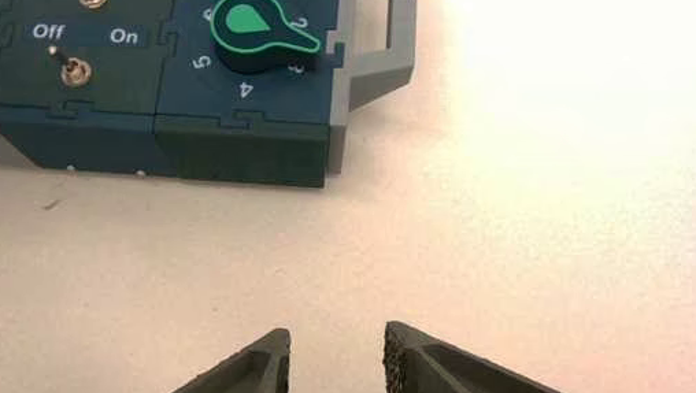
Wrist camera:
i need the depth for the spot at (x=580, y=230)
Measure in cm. 40.7
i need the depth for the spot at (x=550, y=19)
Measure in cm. 46.2
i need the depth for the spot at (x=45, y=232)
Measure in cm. 38.2
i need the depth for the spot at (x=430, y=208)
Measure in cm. 40.6
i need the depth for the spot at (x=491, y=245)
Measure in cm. 40.0
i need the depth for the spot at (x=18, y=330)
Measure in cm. 35.9
